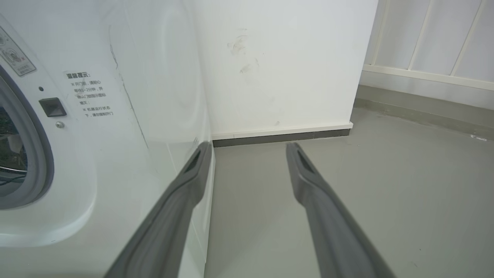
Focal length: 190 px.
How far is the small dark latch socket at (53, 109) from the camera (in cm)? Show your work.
True size ~ 2.2 cm
Edge pixels: (48, 98), (57, 116)
Apparent size = sqrt((57 - 48)**2 + (116 - 98)**2) = 20 px
Depth = focal length * true size / apparent size = 190 * 2.2 / 20 = 20.9 cm
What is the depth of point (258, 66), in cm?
79.0
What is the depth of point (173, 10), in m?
0.39
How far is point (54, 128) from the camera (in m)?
0.23
